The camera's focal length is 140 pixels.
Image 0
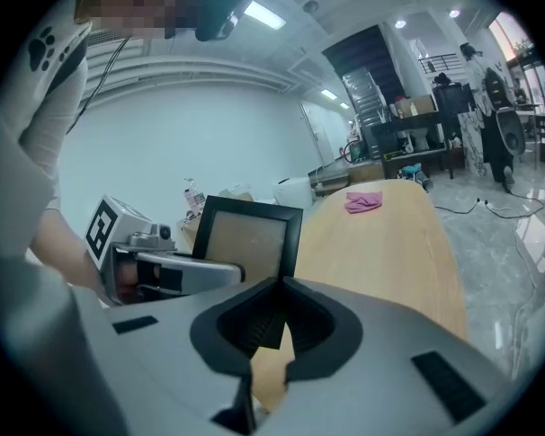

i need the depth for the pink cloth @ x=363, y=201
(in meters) 0.50 m
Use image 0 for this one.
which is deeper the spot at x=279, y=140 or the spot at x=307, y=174 the spot at x=307, y=174
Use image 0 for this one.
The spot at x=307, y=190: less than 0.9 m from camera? nope
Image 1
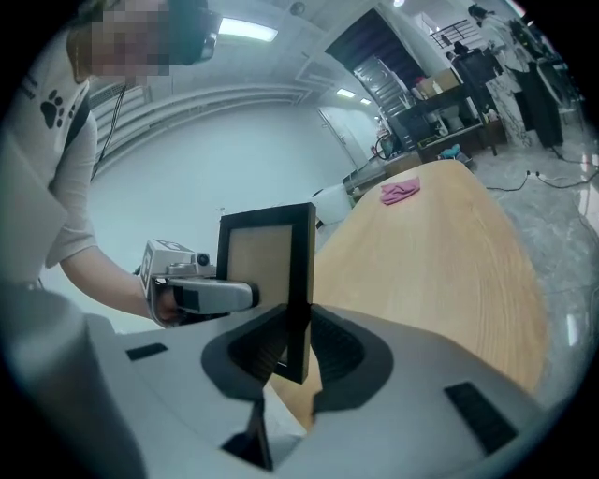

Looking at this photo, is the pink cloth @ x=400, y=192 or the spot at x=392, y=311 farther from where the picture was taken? the pink cloth @ x=400, y=192
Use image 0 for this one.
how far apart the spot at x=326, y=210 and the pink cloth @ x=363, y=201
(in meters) 0.18 m
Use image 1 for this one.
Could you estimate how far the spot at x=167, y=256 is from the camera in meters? 0.14 m
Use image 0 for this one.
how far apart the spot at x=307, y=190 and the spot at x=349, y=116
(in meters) 6.27 m
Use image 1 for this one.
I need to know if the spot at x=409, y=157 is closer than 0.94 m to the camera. nope
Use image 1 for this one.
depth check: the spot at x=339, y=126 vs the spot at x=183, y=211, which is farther the spot at x=339, y=126
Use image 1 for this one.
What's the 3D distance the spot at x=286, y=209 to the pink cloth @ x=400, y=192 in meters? 0.52 m
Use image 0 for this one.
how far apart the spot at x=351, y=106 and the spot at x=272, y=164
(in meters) 6.02 m
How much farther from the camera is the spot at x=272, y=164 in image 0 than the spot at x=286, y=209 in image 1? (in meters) 2.24 m
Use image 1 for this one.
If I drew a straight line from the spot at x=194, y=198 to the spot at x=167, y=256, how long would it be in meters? 1.73 m
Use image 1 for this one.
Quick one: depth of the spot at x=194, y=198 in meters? 1.43 m
